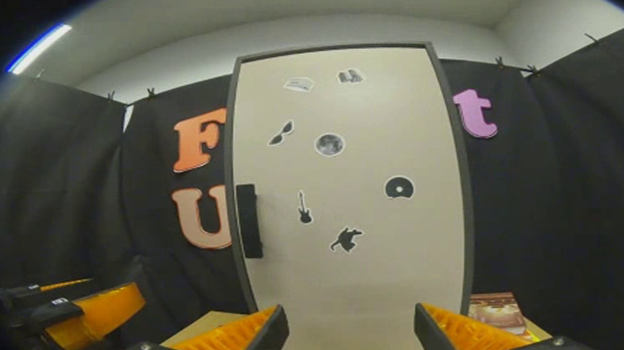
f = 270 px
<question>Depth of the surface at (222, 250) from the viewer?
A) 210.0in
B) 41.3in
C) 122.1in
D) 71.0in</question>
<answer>B) 41.3in</answer>
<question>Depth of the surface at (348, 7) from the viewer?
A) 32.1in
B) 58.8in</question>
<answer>B) 58.8in</answer>
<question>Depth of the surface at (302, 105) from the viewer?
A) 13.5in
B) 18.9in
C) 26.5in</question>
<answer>B) 18.9in</answer>
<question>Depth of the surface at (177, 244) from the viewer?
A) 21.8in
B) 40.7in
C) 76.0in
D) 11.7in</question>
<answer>B) 40.7in</answer>
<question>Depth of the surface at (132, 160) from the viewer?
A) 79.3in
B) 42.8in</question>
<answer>B) 42.8in</answer>
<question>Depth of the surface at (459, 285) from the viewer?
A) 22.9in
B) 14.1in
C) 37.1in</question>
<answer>B) 14.1in</answer>
